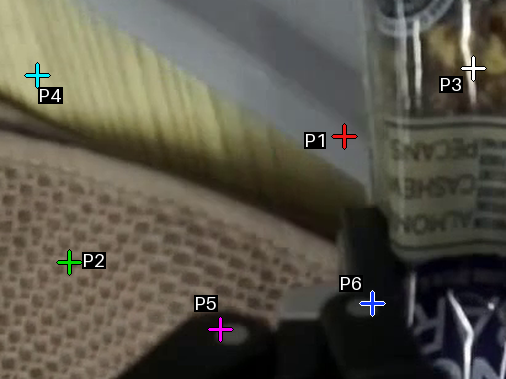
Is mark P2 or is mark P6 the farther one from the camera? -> mark P2
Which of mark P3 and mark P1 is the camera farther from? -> mark P1
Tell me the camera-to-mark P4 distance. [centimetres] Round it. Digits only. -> 23
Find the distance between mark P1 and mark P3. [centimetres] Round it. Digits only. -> 8
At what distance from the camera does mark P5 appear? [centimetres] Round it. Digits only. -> 12
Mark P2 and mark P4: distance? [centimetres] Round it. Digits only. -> 5
